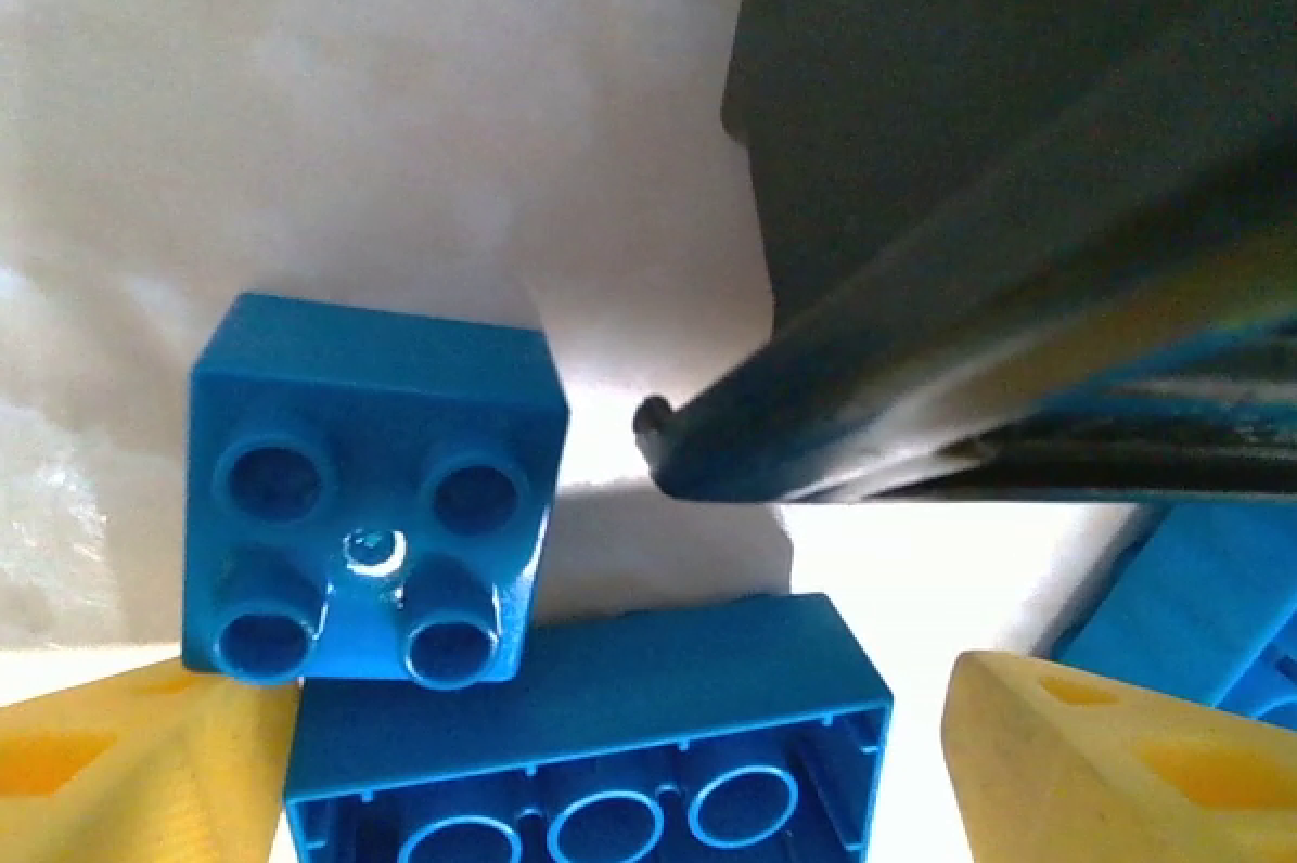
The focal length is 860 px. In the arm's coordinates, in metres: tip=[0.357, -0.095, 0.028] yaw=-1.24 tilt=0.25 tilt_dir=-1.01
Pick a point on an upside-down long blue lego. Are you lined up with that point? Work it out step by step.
Upside-down long blue lego: at (591, 744)
Going straight down, the gripper lands at: (626, 682)
Gap right in the picture: about -0.006 m
Gap up in the picture: about -0.001 m
Picture right, in the arm's axes = (cos(yaw), sin(yaw)) = (cos(-1.24), sin(-1.24)) = (0.325, -0.946)
Picture up, in the arm's axes = (-sin(yaw), cos(yaw)) = (0.946, 0.325)
Move = gap right * picture right + gap up * picture up = -0.006 * (0.325, -0.946) + (-0.001) * (0.946, 0.325) = (-0.003, 0.005) m
New position = tip + move = (0.357, -0.095) + (-0.003, 0.005) = (0.354, -0.090) m
Distance to move = sqrt((-0.003)^2 + 0.005^2) = 0.006 m
Lined up (within 0.02 m)? 0.006 < 0.02, so yes
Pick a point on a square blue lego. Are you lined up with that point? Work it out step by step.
Square blue lego: at (374, 495)
Going straight down, the gripper lands at: (626, 682)
Gap right in the picture: about -0.023 m
Gap up in the picture: about 0.030 m
Picture right, in the arm's axes = (cos(yaw), sin(yaw)) = (cos(-1.24), sin(-1.24)) = (0.325, -0.946)
Picture up, in the arm's axes = (-sin(yaw), cos(yaw)) = (0.946, 0.325)
Move = gap right * picture right + gap up * picture up = -0.023 * (0.325, -0.946) + 0.030 * (0.946, 0.325) = (0.021, 0.032) m
New position = tip + move = (0.357, -0.095) + (0.021, 0.032) = (0.378, -0.063) m
Distance to move = sqrt(0.021^2 + 0.032^2) = 0.038 m
Lined up (within 0.02 m)? 0.038 >= 0.02, so no
